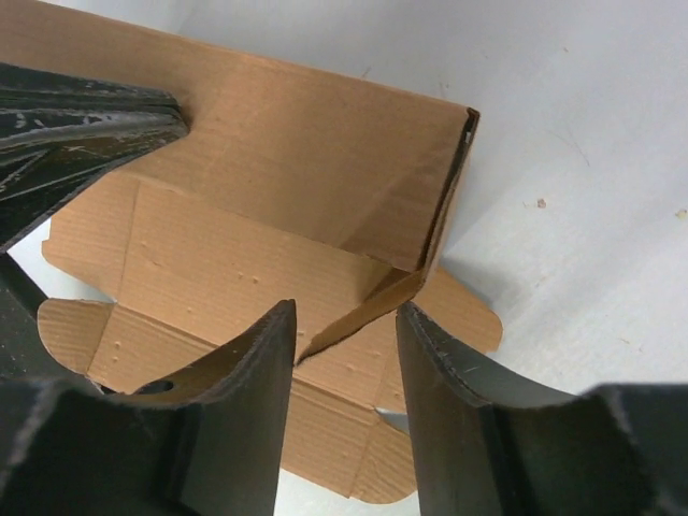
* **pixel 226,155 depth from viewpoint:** 12.4 centimetres.
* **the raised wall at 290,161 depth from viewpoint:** 12.0 centimetres.
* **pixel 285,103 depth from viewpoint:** 11.8 centimetres.
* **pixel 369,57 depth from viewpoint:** 20.1 centimetres.
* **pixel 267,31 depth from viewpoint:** 21.3 centimetres.
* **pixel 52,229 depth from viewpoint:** 25.1 centimetres.
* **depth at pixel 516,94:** 18.7 centimetres.
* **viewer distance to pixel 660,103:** 17.4 centimetres.
